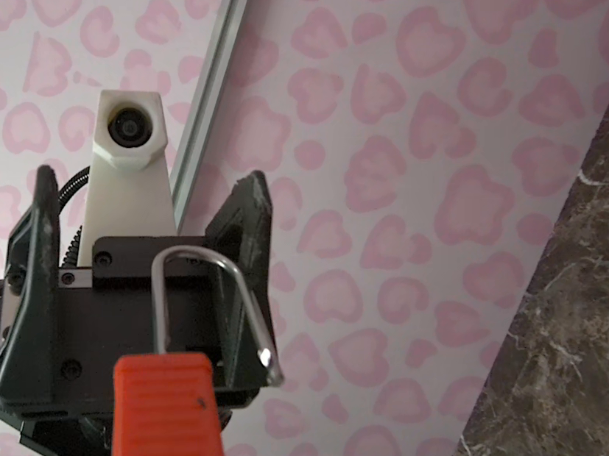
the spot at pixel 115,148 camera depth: 22.4 cm.
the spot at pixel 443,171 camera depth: 65.0 cm.
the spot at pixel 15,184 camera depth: 62.0 cm.
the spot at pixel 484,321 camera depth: 66.9 cm.
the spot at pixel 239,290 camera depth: 16.3 cm.
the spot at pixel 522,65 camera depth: 64.1 cm.
